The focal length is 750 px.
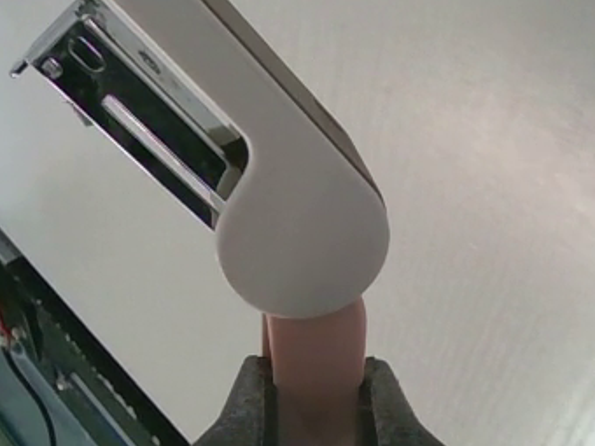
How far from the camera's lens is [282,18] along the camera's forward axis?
0.711 feet

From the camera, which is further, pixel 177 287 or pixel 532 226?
pixel 177 287

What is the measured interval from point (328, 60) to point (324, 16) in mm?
12

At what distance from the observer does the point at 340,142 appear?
0.360ft

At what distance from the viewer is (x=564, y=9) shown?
5.84 inches

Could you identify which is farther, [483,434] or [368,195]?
[483,434]

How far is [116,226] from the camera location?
15.09 inches

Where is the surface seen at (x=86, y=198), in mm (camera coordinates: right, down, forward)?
(-110, -12, 400)

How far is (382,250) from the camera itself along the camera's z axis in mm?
113

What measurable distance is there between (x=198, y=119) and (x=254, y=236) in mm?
20

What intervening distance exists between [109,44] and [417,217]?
4.55 inches

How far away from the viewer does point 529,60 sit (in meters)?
0.159

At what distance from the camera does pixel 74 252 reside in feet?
1.489

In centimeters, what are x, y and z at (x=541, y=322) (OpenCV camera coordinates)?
(6.1, 2.5, 18.5)

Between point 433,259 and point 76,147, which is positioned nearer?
point 433,259

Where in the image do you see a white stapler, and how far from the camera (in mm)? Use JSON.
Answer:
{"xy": [282, 182], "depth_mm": 109}

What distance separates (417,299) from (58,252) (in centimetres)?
31.8

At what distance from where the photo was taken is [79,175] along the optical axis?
39.3cm
